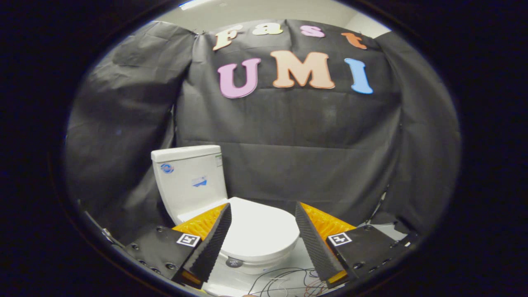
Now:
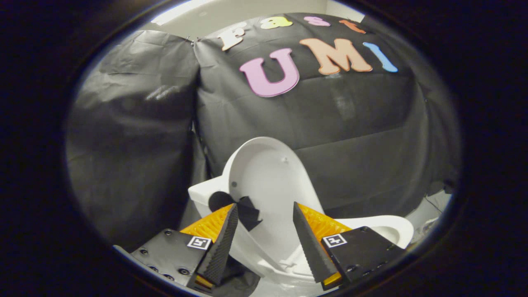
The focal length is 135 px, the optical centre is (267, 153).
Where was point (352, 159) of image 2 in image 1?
[278, 162]
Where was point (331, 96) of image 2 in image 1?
[277, 107]
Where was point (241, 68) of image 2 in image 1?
[218, 70]
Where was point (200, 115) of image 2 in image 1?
[179, 101]
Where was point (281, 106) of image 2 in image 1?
[237, 107]
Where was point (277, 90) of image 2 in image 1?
[237, 94]
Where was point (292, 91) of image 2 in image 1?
[248, 96]
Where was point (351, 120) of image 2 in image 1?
[287, 130]
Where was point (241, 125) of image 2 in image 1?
[205, 116]
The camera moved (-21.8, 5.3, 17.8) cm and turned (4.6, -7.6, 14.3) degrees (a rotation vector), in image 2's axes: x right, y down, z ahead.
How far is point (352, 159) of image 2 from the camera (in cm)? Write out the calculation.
In image 1: (278, 162)
Lens distortion: too large to triangulate
Depth ≈ 53.8 cm
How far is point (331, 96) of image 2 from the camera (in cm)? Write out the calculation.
In image 1: (277, 107)
Lens distortion: too large to triangulate
Depth ≈ 51.9 cm
